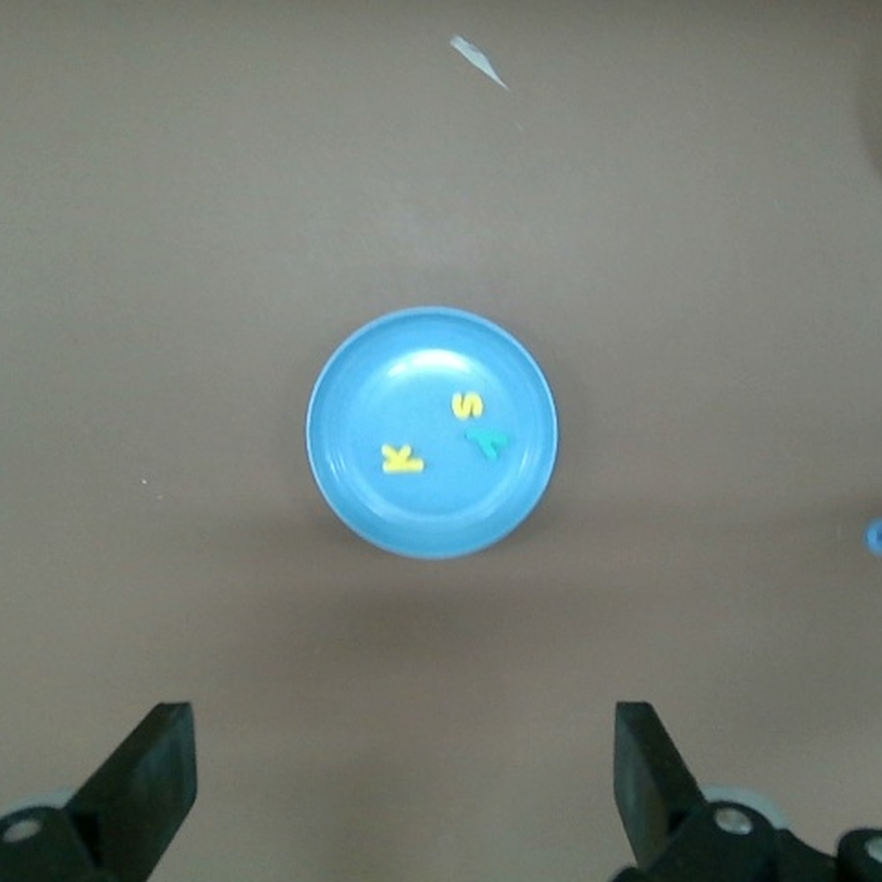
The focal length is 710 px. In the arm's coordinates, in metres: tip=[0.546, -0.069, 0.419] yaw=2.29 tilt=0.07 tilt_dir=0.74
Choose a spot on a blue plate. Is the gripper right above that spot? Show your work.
Blue plate: pixel (432, 414)
Going straight down, the gripper lands at: (439, 442)
Error right in the image ~ -0.004 m
Error up in the image ~ 0.022 m
Image right, in the arm's axes = (cos(yaw), sin(yaw)) = (cos(2.29), sin(2.29)) = (-0.659, 0.752)
Image up, in the arm's axes = (-sin(yaw), cos(yaw)) = (-0.752, -0.659)
Move = error right * image right + error up * image up = -0.004 * (-0.659, 0.752) + 0.022 * (-0.752, -0.659) = (-0.014, -0.018) m
New position = tip + move = (0.546, -0.069) + (-0.014, -0.018) = (0.532, -0.087) m
Distance to move = sqrt((-0.014)**2 + (-0.018)**2) = 0.023 m
Lined up (within 0.02 m)? 0.023 >= 0.02, so no
